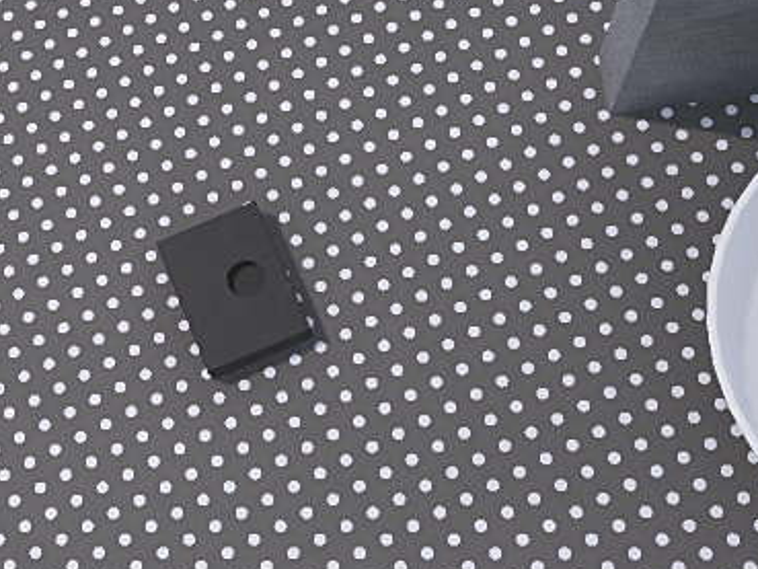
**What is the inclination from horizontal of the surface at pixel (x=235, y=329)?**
0°

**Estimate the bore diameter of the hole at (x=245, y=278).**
0.6 inches

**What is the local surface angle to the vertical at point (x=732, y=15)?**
0°

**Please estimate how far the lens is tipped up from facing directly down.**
19°

